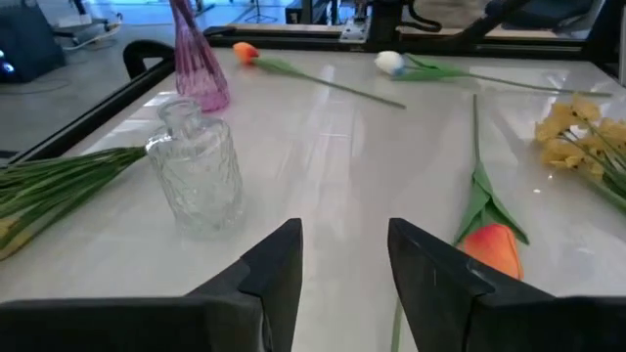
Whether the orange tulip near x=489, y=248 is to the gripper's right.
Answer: yes
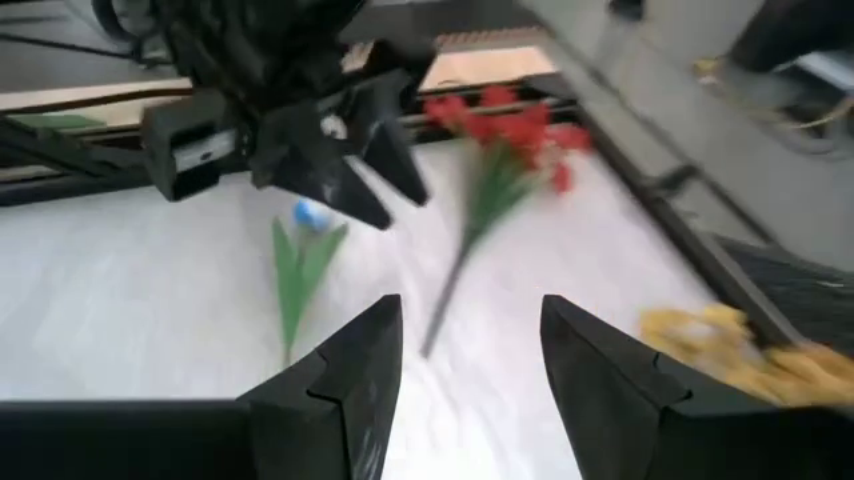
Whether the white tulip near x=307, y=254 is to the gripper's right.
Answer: no
